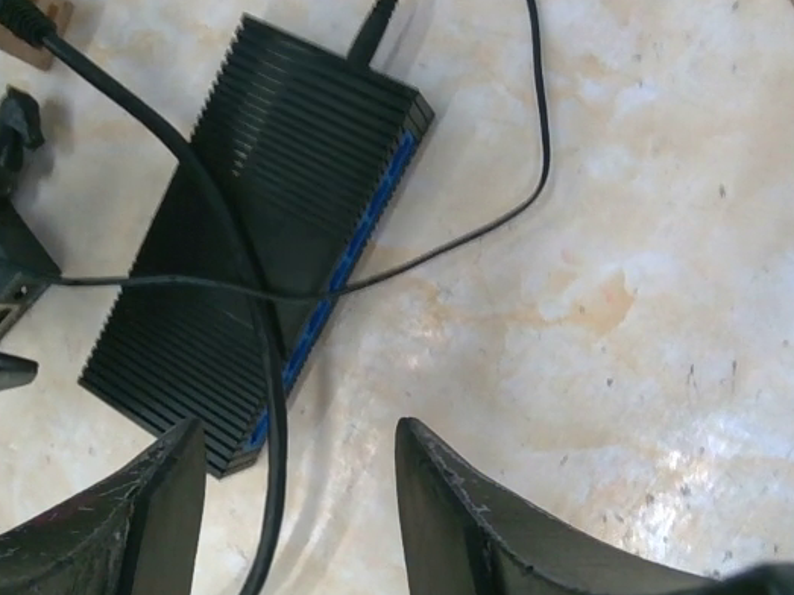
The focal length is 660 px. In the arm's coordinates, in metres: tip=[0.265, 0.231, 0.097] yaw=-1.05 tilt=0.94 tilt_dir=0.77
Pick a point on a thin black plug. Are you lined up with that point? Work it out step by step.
Thin black plug: at (368, 38)
Spot straight below the gripper: (381, 405)
Offset right in the image ≈ 0.001 m
Offset up in the image ≈ 0.118 m
Image right, in the arm's axes = (cos(yaw), sin(yaw)) = (cos(-1.05), sin(-1.05)) = (0.498, -0.867)
Image up, in the arm's axes = (-sin(yaw), cos(yaw)) = (0.867, 0.498)
Move = offset right × image right + offset up × image up = 0.001 × (0.498, -0.867) + 0.118 × (0.867, 0.498) = (0.103, 0.058) m
Target = tip + move = (0.265, 0.231) + (0.103, 0.058) = (0.368, 0.289) m
Length of the move = √(0.103² + 0.058²) = 0.118 m
Lined up (within 0.02 m)? 0.118 ≥ 0.02, so no
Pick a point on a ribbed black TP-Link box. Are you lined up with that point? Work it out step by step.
Ribbed black TP-Link box: at (310, 126)
Spot straight below the gripper: (381, 405)
Offset right in the image ≈ -0.016 m
Offset up in the image ≈ 0.089 m
Image right, in the arm's axes = (cos(yaw), sin(yaw)) = (cos(-1.05), sin(-1.05)) = (0.498, -0.867)
Image up, in the arm's axes = (-sin(yaw), cos(yaw)) = (0.867, 0.498)
Move = offset right × image right + offset up × image up = -0.016 × (0.498, -0.867) + 0.089 × (0.867, 0.498) = (0.069, 0.058) m
Target = tip + move = (0.265, 0.231) + (0.069, 0.058) = (0.334, 0.289) m
Length of the move = √(0.069² + 0.058²) = 0.090 m
Lined up (within 0.02 m)? 0.090 ≥ 0.02, so no
